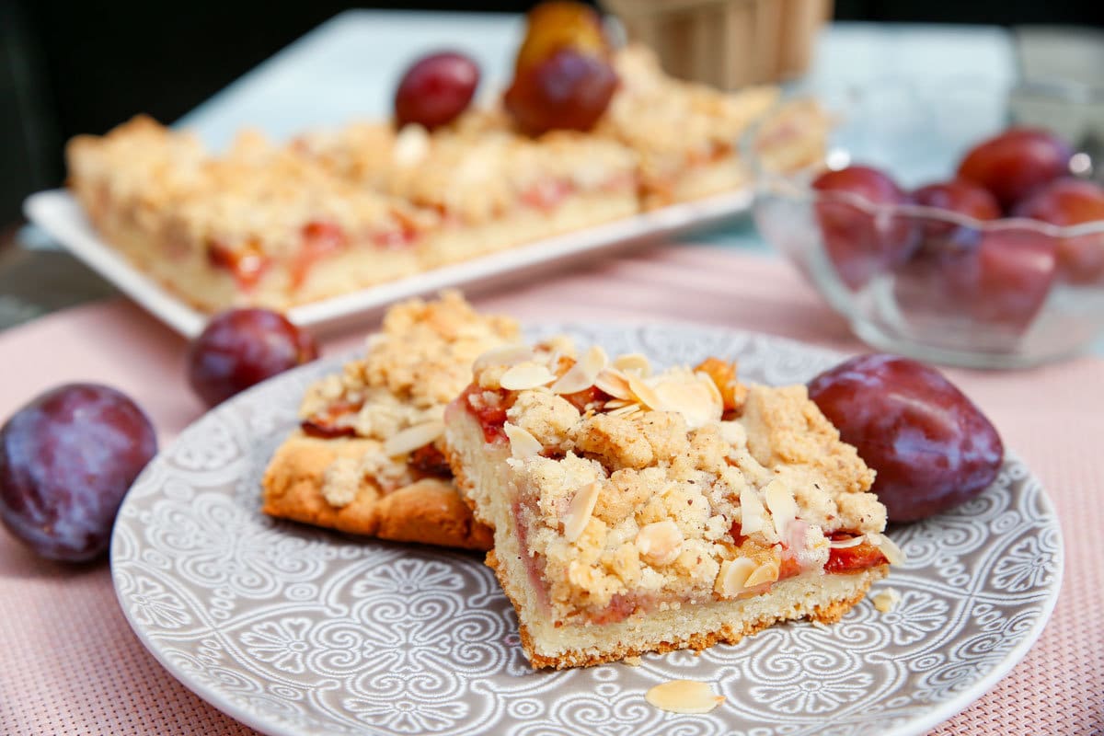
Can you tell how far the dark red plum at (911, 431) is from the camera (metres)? About 0.420 metres from the camera.
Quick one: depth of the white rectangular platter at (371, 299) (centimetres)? About 57.0 centimetres.
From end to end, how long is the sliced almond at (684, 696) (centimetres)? I'd say 1.8 centimetres.
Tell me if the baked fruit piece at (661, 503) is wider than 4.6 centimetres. Yes
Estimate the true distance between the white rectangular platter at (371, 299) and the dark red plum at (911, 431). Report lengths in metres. Close to 0.221 metres.
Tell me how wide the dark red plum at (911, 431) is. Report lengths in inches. I'd estimate 1.3 inches.
